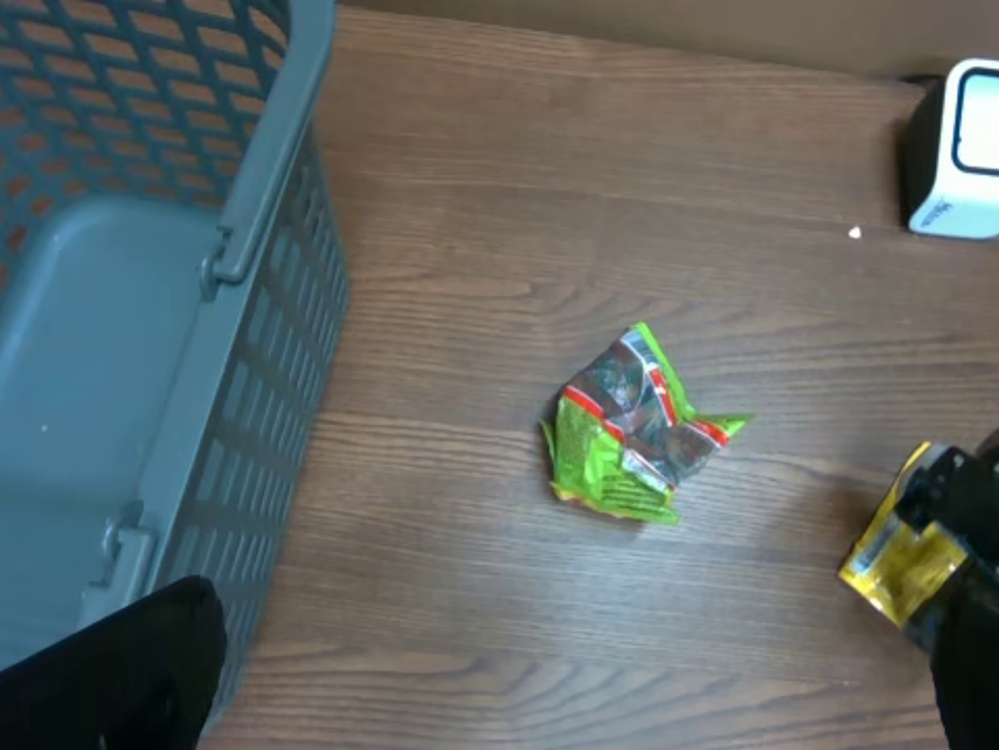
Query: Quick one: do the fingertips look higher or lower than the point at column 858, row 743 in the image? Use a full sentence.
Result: The fingertips are higher in the image.
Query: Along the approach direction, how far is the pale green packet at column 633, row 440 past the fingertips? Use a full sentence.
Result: Moving straight along its axis, the tool tip reaches the level of the pale green packet at column 633, row 440 after 0.343 metres.
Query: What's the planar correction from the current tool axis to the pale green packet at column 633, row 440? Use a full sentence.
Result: In the gripper's frame, pointing the fingers straight at the pale green packet at column 633, row 440 calls for a shift of 0.044 metres right and 0.181 metres down.
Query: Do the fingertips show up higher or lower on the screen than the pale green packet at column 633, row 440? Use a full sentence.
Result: In the picture, the fingertips appear lower than the pale green packet at column 633, row 440.
